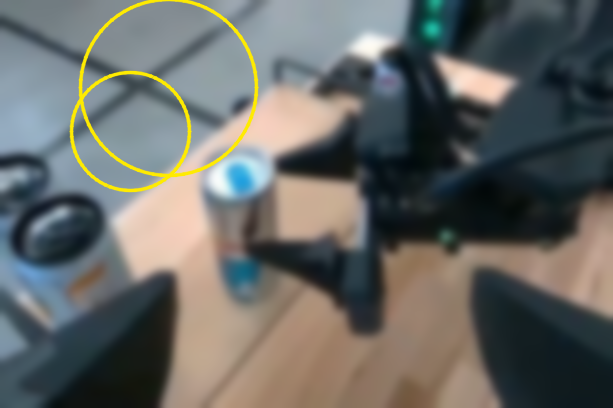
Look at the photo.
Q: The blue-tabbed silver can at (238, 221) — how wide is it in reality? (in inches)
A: Approx. 1.9 inches
